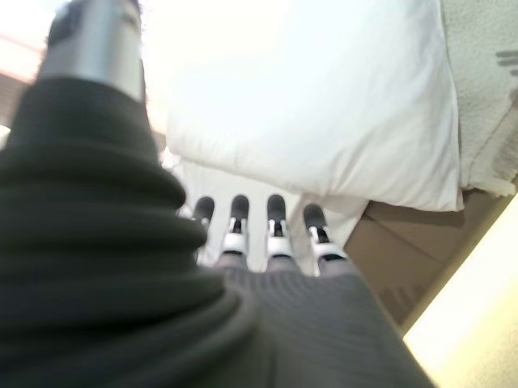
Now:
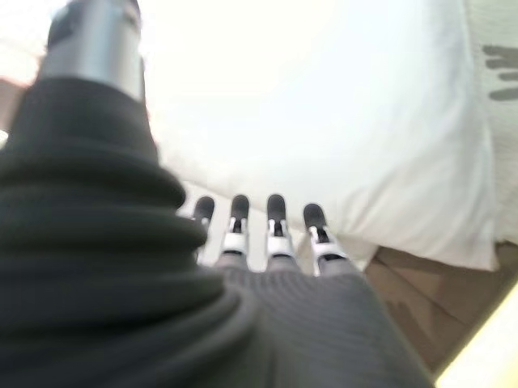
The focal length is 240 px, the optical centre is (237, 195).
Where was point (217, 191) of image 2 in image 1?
[221, 165]
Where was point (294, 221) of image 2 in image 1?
[289, 185]
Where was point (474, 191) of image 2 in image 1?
[441, 145]
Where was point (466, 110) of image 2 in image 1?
[434, 74]
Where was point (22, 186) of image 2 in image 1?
on the gripper
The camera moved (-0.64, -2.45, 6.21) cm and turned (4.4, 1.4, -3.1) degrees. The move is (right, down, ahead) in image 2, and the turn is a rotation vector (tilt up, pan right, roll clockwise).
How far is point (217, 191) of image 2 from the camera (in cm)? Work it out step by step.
Match in image 1: (221, 165)
Lens distortion: small
Without the rotation = (221, 165) rotated by (-4.4, -1.4, 3.1) degrees = (216, 183)
Parallax in y = 183 − 191 = -8 px, too small to triangulate
Estimated depth ≈ 61.5 cm
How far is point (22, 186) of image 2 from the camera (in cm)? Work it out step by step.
Match in image 1: it moves with the camera, so can't triangulate
Estimated depth ≈ 4.9 cm
